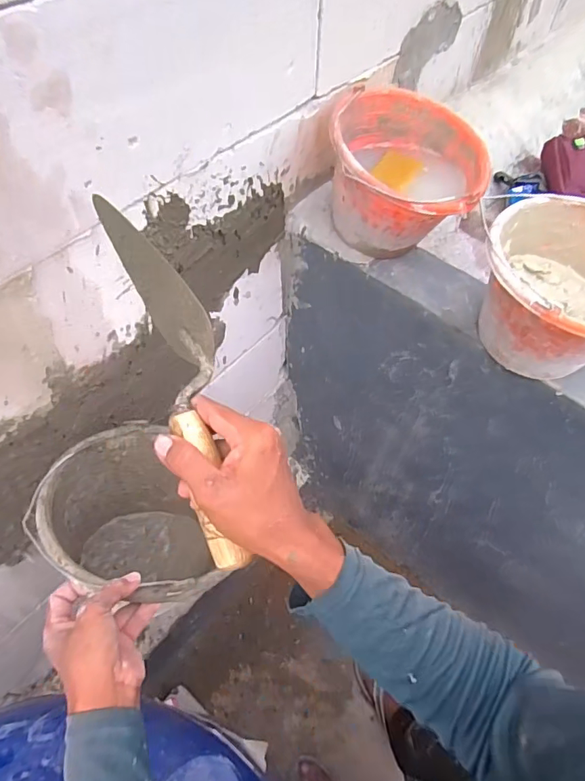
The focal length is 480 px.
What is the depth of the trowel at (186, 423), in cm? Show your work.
Edge pixels: (107, 201), (231, 570)
Physical size ≈ 31.9 cm
Apparent size = sqrt((231 - 107)^2 + (570 - 201)^2) = 389 px
Depth = focal length * physical size / apparent size = 480 * 31.9 / 389 = 39.4 cm
